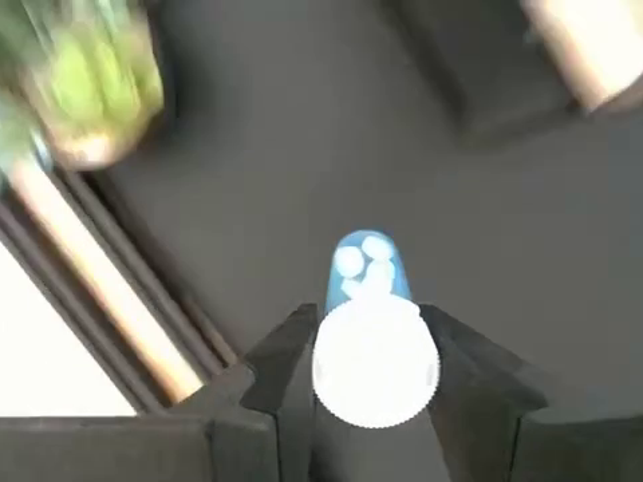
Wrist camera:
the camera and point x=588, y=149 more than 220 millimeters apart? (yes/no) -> Yes.
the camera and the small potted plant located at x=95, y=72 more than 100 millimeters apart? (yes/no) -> Yes.
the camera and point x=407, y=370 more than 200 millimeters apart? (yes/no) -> No.
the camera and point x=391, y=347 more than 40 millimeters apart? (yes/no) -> Yes.
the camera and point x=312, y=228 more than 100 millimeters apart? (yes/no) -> Yes.
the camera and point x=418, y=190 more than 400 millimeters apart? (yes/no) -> No.
